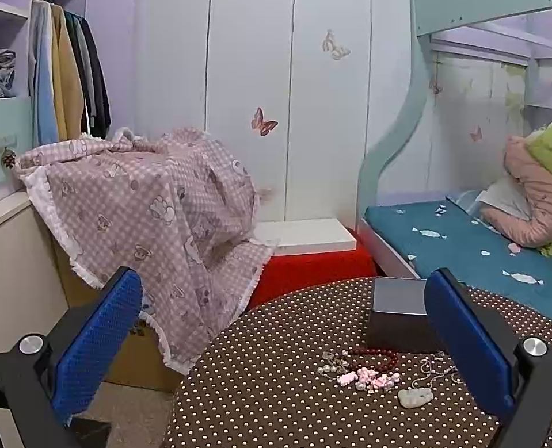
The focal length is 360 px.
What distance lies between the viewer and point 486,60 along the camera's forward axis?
5.253ft

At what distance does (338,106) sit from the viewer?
162.2 cm

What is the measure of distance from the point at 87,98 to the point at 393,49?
1449 mm

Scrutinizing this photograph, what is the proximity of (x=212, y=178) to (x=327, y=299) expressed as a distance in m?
0.865

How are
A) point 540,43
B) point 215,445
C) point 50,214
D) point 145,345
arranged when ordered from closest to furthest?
point 215,445
point 50,214
point 145,345
point 540,43

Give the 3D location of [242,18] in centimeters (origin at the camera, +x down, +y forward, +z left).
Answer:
(-93.5, 141.7, 15.9)

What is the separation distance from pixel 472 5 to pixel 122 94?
1.536 m

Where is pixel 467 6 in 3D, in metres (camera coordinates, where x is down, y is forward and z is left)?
(-0.826, 1.043, -0.760)

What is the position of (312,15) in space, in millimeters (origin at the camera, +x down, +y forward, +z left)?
(-972, 1448, -173)

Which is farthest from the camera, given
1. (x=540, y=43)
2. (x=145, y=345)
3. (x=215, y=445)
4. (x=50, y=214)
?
(x=540, y=43)

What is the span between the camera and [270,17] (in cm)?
143.1

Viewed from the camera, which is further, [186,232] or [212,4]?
[212,4]

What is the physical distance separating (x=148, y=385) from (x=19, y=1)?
4.669ft

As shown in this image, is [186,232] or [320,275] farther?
[320,275]

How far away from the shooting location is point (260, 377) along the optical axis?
0.412 meters

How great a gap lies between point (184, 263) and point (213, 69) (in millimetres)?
973

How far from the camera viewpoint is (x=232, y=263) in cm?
143.2

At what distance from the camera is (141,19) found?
1.347 m

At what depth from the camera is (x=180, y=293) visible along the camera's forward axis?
0.957 meters

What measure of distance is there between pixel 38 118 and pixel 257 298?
1.111 metres

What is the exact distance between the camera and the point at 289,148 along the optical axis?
1669mm

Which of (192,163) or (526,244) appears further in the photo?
(526,244)

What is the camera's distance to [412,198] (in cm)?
183.7
